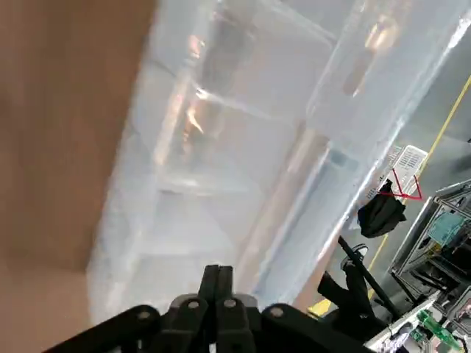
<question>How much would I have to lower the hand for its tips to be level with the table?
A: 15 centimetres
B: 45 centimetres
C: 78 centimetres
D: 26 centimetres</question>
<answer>A: 15 centimetres</answer>
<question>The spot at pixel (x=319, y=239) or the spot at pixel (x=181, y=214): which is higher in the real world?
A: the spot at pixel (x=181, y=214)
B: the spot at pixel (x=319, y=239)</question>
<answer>B: the spot at pixel (x=319, y=239)</answer>
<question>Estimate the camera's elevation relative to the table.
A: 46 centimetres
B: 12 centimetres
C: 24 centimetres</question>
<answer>C: 24 centimetres</answer>
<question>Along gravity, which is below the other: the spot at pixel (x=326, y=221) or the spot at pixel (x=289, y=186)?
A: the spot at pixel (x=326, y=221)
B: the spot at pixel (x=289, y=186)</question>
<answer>B: the spot at pixel (x=289, y=186)</answer>
